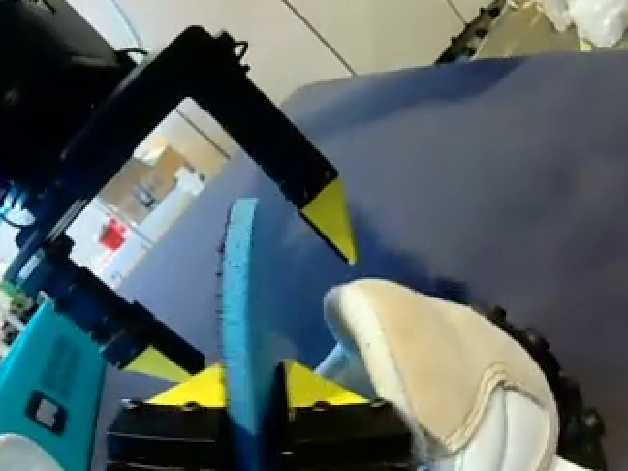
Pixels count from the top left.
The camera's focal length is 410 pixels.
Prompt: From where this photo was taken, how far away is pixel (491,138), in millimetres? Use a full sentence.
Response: Pixel (491,138) lies at roughly 298 mm from the camera.

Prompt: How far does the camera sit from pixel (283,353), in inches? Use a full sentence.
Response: The depth of pixel (283,353) is 12 in.

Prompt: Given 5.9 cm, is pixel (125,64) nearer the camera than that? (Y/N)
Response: N

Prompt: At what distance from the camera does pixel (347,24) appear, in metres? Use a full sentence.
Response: Pixel (347,24) has a depth from the camera of 2.02 m.

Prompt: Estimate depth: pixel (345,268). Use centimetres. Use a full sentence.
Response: Measured from the camera, pixel (345,268) is 33 cm away.

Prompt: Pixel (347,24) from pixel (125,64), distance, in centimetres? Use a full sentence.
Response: The actual distance between pixel (347,24) and pixel (125,64) is close to 220 cm.

